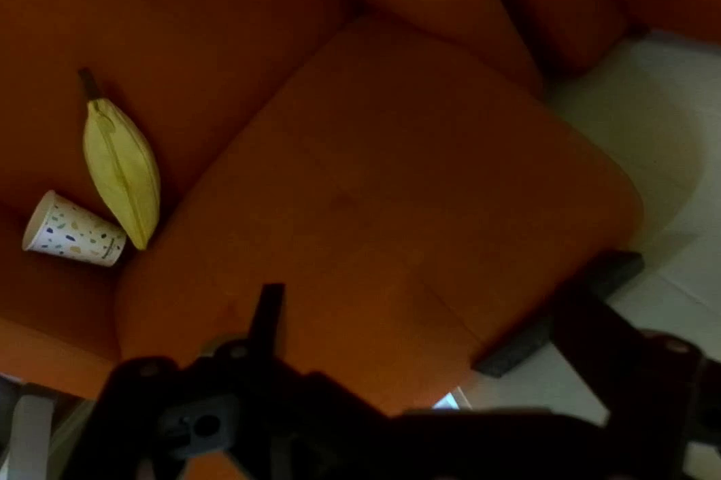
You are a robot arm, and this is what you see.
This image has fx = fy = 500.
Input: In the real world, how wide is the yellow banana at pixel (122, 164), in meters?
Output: The breadth of the yellow banana at pixel (122, 164) is about 0.086 metres.
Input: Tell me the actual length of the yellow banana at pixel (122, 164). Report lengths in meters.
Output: At its longest, the yellow banana at pixel (122, 164) measures roughly 0.233 metres.
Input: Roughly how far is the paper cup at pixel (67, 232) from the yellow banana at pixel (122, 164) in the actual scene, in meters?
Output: The distance from the paper cup at pixel (67, 232) to the yellow banana at pixel (122, 164) is 0.122 metres.
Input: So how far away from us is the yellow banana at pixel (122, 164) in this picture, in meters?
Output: From where the picture was taken, the yellow banana at pixel (122, 164) is about 0.683 metres away.
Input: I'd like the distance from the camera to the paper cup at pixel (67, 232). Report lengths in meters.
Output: The paper cup at pixel (67, 232) is at a depth of 0.690 metres.
